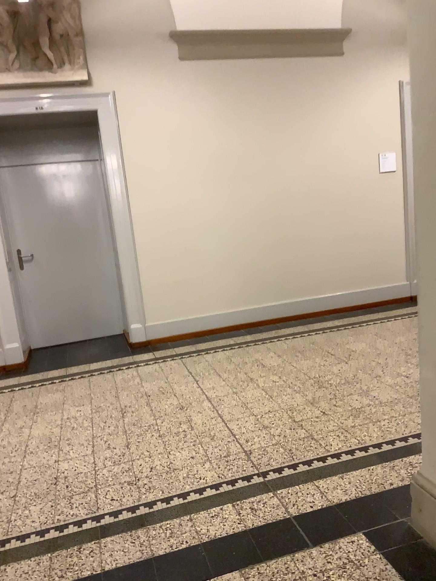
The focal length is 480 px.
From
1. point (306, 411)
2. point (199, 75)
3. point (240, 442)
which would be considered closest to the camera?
point (240, 442)

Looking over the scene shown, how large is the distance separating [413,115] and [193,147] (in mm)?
3518

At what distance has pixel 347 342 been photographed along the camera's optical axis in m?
4.32

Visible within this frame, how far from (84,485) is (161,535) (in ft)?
2.03

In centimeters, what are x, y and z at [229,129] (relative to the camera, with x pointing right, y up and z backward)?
(13, 159, -498)

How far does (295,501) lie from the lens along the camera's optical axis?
84.6 inches

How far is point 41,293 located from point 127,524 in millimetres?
3298

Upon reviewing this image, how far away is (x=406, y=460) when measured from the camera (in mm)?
2391

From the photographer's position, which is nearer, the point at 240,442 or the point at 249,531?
the point at 249,531

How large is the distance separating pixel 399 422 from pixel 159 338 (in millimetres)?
2722

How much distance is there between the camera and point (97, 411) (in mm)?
3373

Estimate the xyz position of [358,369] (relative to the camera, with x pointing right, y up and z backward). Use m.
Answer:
(1.07, -0.65, -3.64)

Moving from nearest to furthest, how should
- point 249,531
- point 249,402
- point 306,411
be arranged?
point 249,531 → point 306,411 → point 249,402

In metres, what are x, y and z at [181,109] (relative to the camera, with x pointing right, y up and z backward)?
(-0.35, 1.74, -4.82)

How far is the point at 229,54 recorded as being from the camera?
4.82 meters

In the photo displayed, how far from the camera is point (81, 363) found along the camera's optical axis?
4.46 metres

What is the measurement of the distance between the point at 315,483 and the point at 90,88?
3.93 m

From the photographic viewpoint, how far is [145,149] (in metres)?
4.77

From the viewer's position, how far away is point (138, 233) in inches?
189

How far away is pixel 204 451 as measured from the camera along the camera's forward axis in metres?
2.67

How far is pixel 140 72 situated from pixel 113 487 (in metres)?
3.80

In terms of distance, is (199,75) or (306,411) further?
(199,75)

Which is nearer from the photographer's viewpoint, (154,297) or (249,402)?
(249,402)
